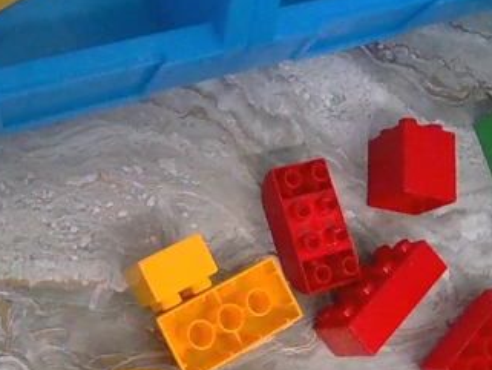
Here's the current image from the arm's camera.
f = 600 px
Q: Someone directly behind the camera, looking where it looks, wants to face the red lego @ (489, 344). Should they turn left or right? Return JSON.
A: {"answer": "right"}
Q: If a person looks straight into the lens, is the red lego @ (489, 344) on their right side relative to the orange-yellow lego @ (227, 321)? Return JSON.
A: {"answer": "no"}
